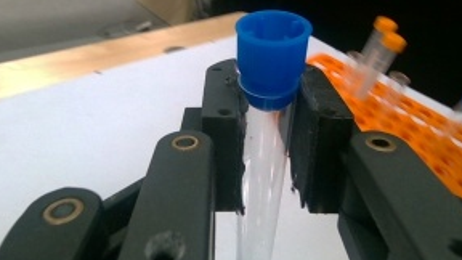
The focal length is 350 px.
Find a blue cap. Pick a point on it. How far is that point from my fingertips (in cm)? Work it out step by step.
Where the fingertips would meet: at (257, 91), depth ≈ 11.2 cm
Blue cap: at (272, 58), depth ≈ 7.9 cm
Forward = object depth - fingertip depth = 7.9 - 11.2 = -3.3 cm
Right of the fingertips ≈ 0.1 cm
Down from the fingertips ≈ -0.8 cm
Distance = √(forward² + right² + down²) = √((-3.3)² + 0.1² + (-0.8)²) = 3.4 cm
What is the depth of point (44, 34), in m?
1.732
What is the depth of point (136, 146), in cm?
34.8
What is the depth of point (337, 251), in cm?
29.1
